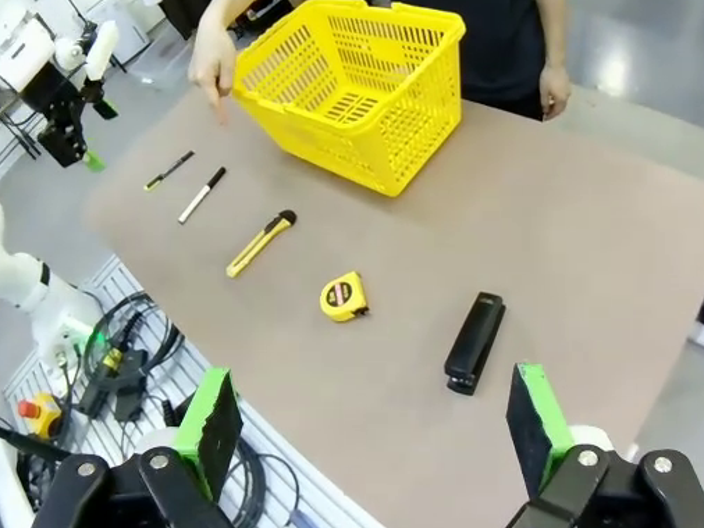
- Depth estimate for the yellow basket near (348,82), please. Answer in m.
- 0.951 m
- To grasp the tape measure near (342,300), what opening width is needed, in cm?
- 6.1 cm
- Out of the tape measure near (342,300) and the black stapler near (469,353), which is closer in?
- the black stapler
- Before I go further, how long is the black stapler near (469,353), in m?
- 0.120 m
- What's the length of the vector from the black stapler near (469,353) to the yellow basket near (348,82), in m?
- 0.601 m
